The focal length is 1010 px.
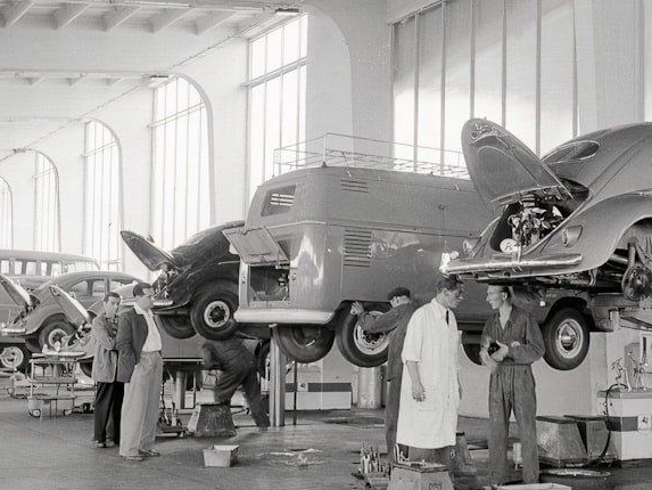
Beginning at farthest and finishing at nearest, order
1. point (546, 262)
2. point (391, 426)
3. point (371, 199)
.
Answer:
point (371, 199), point (391, 426), point (546, 262)

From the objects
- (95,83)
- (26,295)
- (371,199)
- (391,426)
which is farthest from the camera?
(95,83)

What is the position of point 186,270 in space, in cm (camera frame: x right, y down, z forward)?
(-195, 36, 1440)

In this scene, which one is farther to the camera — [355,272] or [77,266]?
[77,266]

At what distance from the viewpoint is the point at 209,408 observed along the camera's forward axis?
14.4m

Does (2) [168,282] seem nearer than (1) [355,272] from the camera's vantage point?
No

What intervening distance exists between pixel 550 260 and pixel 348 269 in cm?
372

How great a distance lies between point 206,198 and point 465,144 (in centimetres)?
2310

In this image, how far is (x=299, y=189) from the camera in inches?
467

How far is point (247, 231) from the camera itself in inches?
497

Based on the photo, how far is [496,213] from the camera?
9354 millimetres

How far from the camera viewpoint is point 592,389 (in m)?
15.9

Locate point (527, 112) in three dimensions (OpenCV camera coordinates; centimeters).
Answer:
(362, -239, 1795)

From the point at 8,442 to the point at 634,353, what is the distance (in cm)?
842

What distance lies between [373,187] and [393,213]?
384 millimetres

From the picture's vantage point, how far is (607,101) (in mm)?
14717

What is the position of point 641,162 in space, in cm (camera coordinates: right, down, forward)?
(268, -70, 841)

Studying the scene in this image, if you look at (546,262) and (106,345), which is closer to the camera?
(546,262)

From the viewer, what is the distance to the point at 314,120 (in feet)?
74.7

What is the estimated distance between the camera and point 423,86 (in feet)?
68.0

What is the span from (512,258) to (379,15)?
46.2 feet

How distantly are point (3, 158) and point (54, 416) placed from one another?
97.4ft

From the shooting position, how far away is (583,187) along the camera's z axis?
8.43 m
